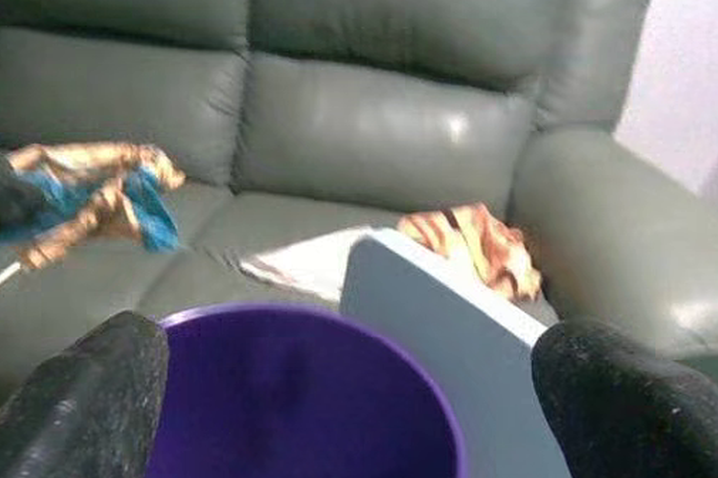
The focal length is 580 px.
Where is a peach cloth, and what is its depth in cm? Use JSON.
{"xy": [464, 235], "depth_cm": 93.1}
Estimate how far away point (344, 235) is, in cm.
93.0
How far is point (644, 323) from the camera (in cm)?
68.2
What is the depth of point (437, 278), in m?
0.487
